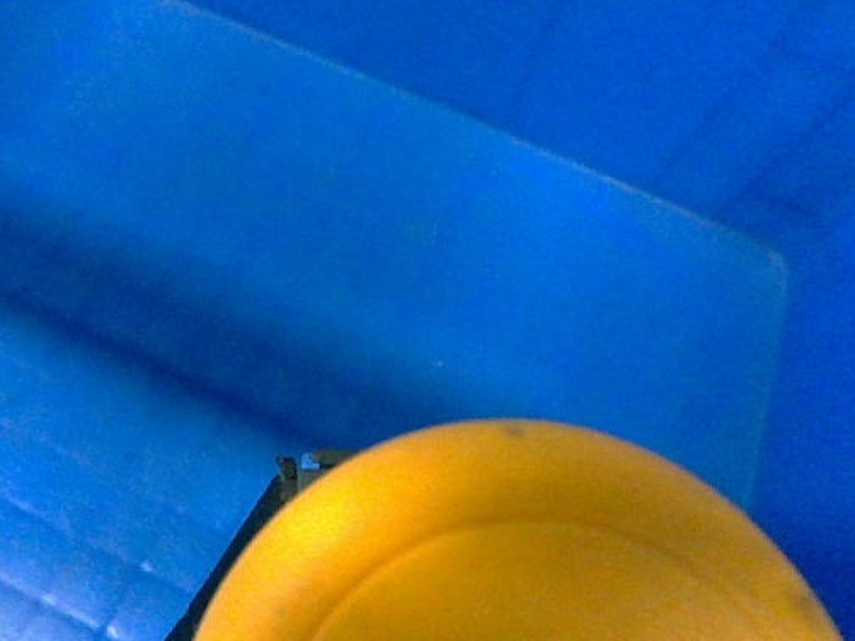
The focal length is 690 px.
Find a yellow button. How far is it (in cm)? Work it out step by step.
Location: (530, 592)
Edges: (223, 578), (803, 578)
Span in pixels = 803 - 223 = 580 px
Real span: about 6.0 cm
Distance from the camera = focal length * real span / span in pixels = 690 * 6.0 / 580 = 7.1 cm
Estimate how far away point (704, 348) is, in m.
0.258
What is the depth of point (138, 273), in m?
0.256
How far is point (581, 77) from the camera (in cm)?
24.3
